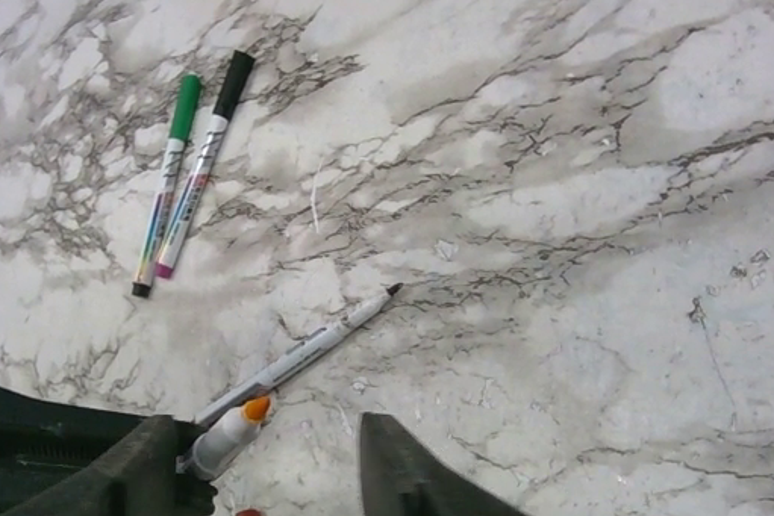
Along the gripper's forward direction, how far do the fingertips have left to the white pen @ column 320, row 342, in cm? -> ~11.2 cm
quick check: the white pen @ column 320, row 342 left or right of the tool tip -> Right
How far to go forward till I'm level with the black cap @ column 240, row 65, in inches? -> ~11.3 in
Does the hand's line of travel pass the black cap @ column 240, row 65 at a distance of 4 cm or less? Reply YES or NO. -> NO
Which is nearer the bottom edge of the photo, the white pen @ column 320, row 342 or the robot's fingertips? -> The robot's fingertips
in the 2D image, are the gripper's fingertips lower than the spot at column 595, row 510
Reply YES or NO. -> NO
